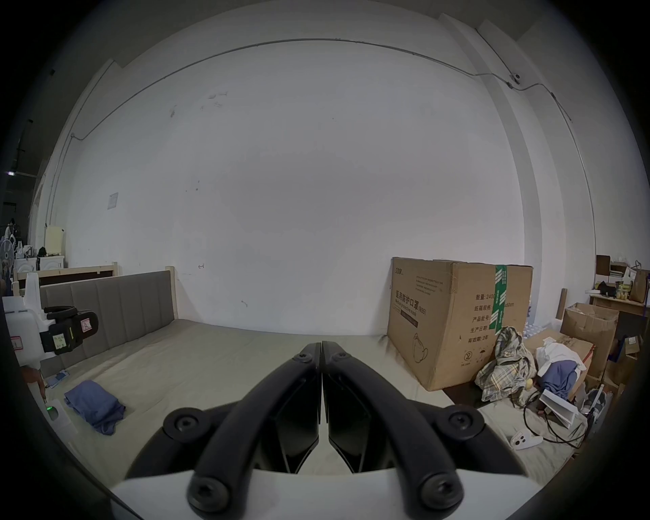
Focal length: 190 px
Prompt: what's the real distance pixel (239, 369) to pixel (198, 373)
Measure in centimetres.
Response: approx. 18cm

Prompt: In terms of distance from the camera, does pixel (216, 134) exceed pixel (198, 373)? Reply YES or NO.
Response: YES

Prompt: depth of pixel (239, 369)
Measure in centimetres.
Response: approx. 68cm

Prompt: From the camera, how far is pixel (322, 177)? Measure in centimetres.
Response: approx. 112cm

